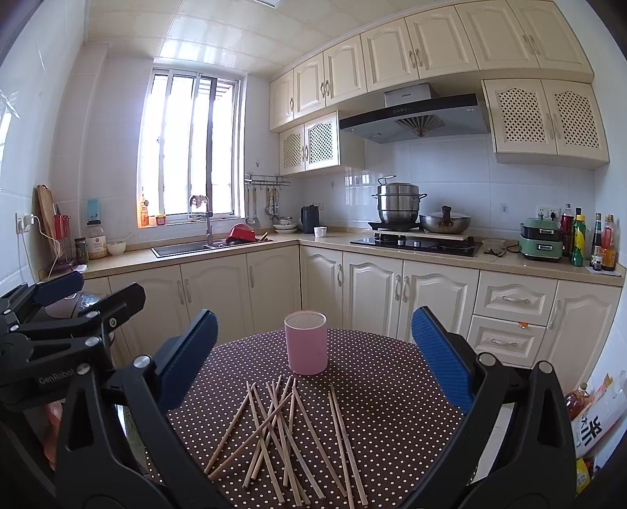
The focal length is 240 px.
Operator: Tell me how far into the scene the holder at (306, 343) sits, measured from the camera. [inches] Just the number. (Use "NOT_FOUND" if it's out of view.)
Robot: 15.9
Operator: Could you estimate how far the tablecloth at (392, 410) is from the camera (inches)? Just the number. (Use "NOT_FOUND" if it's out of view.)
Robot: 12.0
